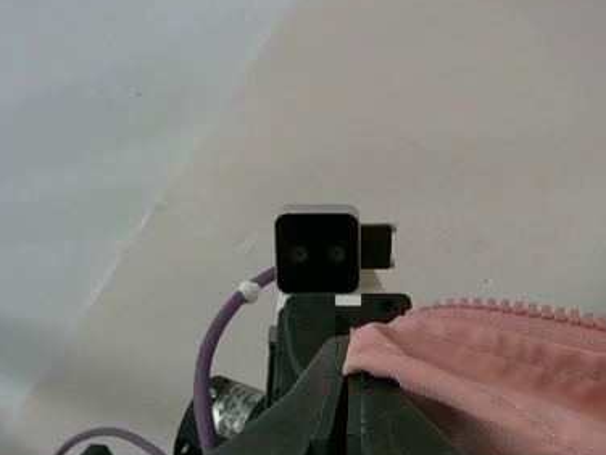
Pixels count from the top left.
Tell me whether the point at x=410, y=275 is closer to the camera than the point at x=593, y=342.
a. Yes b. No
b.
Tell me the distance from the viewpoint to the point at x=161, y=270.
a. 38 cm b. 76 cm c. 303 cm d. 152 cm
b.
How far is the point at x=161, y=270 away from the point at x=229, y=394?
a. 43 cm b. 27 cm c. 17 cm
a.
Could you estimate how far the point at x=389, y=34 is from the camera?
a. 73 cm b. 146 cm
a.
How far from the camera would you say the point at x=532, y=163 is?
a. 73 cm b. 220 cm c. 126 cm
a.
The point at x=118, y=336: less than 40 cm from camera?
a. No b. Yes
a.
